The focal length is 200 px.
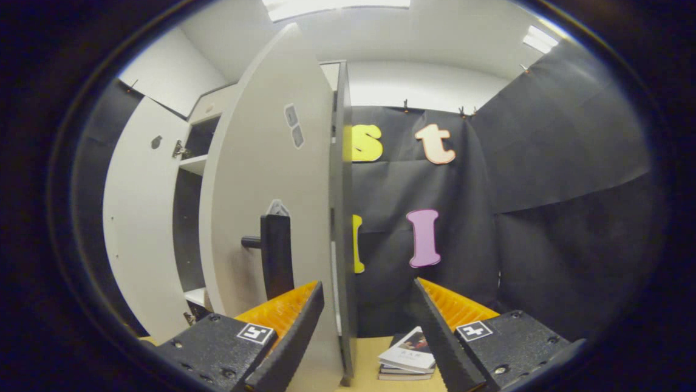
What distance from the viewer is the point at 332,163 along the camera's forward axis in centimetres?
35.1

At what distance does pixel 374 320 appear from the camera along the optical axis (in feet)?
2.442

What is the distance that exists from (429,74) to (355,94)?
66.5 cm

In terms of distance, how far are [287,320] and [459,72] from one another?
1.943 m

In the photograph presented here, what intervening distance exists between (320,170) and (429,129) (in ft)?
2.870

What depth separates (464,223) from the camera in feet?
2.604

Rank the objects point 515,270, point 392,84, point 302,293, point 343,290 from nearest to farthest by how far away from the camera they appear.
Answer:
point 302,293 → point 343,290 → point 515,270 → point 392,84

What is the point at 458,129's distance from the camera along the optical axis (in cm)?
92.2

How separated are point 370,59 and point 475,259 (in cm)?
183.5

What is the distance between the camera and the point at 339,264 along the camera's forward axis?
1.020ft

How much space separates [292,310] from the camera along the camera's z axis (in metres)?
0.099

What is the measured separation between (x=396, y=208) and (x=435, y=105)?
0.822 m

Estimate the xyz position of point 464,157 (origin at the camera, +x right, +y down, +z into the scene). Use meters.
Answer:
(0.600, -0.238, 0.869)

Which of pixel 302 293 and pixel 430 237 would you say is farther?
pixel 430 237

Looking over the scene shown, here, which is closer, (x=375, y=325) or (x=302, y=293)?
(x=302, y=293)

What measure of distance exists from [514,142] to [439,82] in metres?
0.813

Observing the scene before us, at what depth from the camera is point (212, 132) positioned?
52.0 cm

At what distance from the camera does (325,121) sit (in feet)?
1.111

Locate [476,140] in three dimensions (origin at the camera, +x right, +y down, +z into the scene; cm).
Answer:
(70.5, -36.1, 87.5)

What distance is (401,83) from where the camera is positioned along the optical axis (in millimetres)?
1105

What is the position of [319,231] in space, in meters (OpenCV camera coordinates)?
(-0.043, 0.060, 0.290)

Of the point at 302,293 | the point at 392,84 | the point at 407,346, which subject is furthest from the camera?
the point at 392,84
